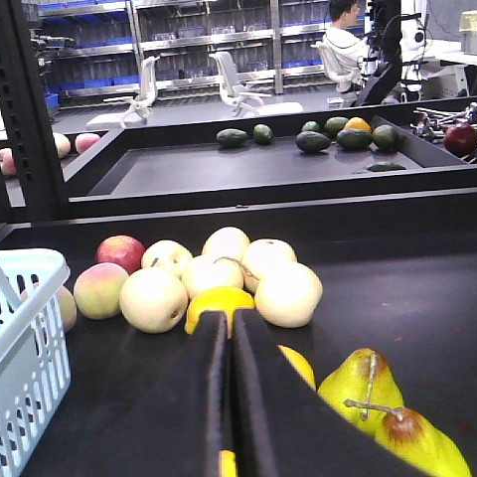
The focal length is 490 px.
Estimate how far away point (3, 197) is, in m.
0.946
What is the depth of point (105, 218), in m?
0.862
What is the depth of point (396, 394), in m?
0.425
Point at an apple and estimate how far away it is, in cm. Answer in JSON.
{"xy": [153, 297], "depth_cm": 60.7}
